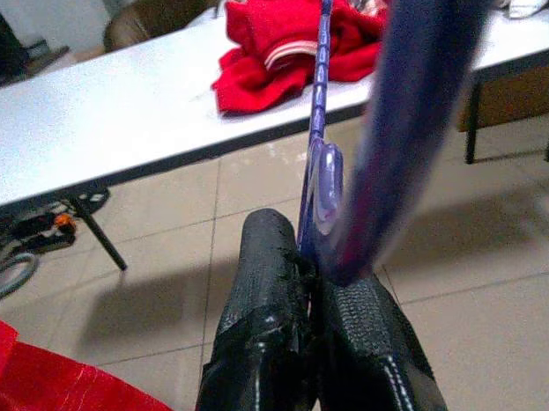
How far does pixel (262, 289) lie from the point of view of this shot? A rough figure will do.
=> 0.07 m
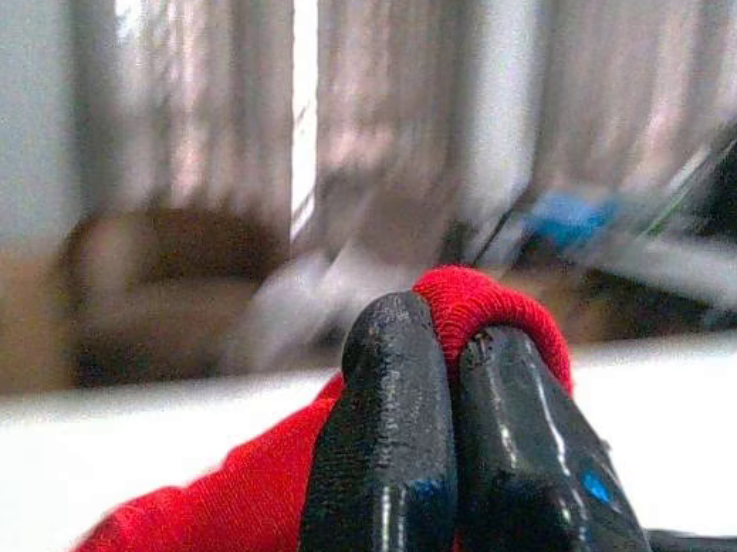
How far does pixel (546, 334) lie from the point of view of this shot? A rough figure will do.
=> 0.08 m
